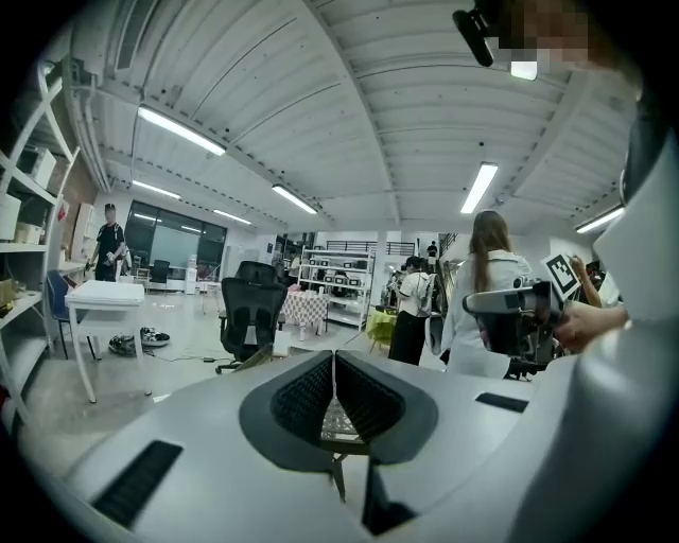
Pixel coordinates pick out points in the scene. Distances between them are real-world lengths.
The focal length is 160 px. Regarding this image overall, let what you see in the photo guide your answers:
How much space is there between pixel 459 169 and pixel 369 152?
4.436 feet

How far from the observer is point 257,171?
2.257m

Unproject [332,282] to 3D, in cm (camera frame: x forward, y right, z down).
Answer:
(420.1, -9.7, 28.8)

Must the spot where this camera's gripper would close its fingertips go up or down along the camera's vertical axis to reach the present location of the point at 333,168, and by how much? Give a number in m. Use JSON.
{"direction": "up", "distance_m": 1.752}

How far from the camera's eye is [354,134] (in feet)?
5.289

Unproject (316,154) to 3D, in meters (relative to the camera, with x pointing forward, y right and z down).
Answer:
(2.048, -0.289, -1.744)

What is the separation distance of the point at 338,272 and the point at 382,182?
2516 mm

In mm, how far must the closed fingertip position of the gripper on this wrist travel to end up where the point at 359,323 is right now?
3827

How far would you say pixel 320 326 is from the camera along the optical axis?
3.090 metres

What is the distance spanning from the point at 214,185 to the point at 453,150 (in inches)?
178.70

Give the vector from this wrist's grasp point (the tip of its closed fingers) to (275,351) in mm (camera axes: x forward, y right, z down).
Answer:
(721, -357, 406)

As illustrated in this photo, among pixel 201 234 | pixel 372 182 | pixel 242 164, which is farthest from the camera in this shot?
pixel 201 234

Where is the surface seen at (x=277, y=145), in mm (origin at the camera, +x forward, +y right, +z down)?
(1878, -847, -1821)

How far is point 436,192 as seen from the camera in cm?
233.5

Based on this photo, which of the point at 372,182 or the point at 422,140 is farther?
the point at 372,182

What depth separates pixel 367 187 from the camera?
2773mm

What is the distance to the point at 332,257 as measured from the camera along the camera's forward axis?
14.224ft

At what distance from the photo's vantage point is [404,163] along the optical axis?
1.971 metres

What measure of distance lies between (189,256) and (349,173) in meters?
5.231

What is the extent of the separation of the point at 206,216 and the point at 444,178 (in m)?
6.086

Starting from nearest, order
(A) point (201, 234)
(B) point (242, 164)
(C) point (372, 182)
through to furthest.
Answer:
(B) point (242, 164)
(C) point (372, 182)
(A) point (201, 234)

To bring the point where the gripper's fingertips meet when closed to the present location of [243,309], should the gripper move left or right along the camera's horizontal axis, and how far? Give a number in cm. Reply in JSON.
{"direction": "left", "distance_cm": 76.7}

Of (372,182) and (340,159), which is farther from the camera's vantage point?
(372,182)

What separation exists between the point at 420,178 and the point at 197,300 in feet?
19.546

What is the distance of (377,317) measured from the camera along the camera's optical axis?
2215 mm

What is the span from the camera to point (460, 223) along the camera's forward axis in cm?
327.6

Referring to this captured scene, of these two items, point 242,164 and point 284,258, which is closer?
point 242,164
